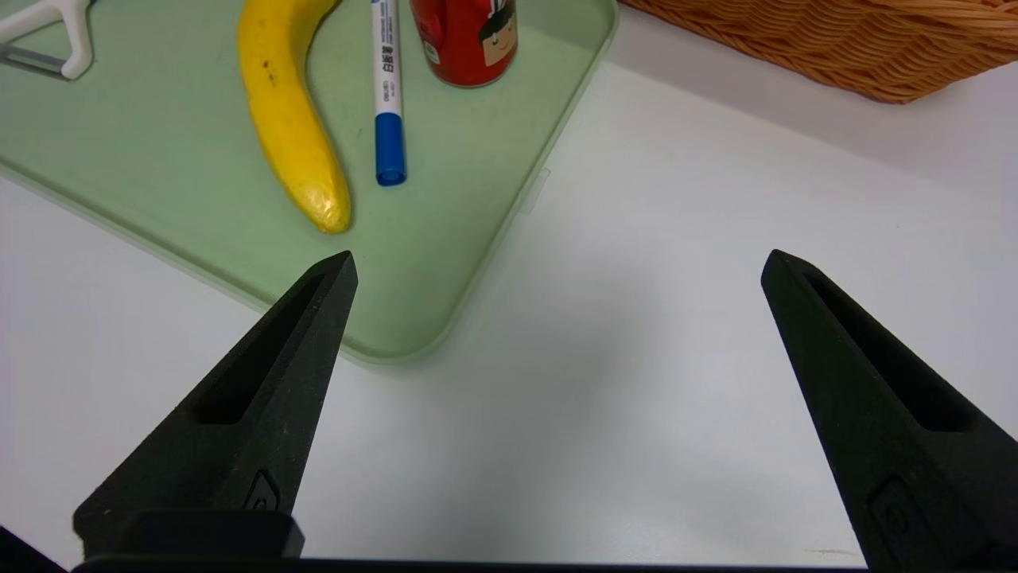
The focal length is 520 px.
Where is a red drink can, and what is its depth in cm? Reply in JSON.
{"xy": [464, 26], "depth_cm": 26.3}
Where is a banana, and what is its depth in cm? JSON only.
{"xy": [277, 25], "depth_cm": 28.4}
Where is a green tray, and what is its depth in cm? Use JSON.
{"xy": [129, 138], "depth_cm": 30.4}
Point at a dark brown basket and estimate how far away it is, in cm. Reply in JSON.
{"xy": [885, 48], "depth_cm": 25.8}
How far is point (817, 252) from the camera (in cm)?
27.2
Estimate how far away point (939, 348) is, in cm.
25.4
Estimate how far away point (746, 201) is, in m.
0.282
